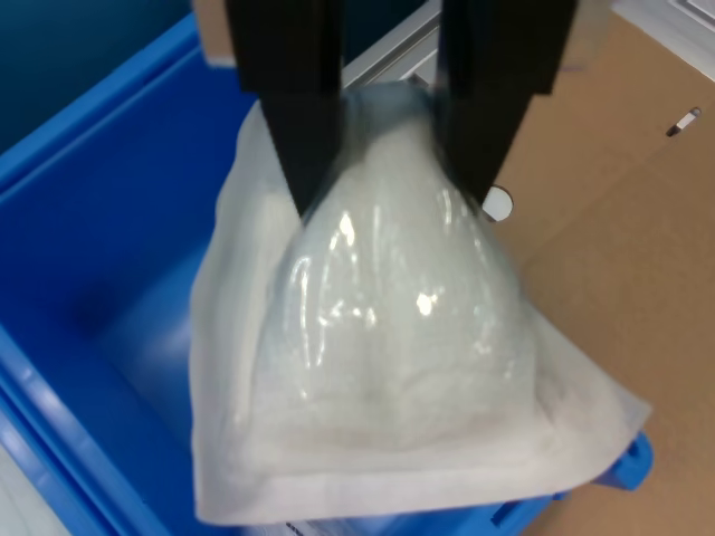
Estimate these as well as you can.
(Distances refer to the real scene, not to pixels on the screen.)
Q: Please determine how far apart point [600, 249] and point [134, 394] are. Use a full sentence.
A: Between point [600, 249] and point [134, 394], the distance is 25.8 cm.
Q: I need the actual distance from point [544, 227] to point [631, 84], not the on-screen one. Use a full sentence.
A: The 3D distance between point [544, 227] and point [631, 84] comes to 11.2 cm.
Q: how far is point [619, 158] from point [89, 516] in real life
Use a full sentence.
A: The estimated distance from point [619, 158] to point [89, 516] is 33.3 cm.
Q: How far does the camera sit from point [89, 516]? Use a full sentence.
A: Point [89, 516] lies at roughly 22.1 cm from the camera.
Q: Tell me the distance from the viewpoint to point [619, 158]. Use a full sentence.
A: From the viewpoint of this photo, point [619, 158] is 40.6 cm away.
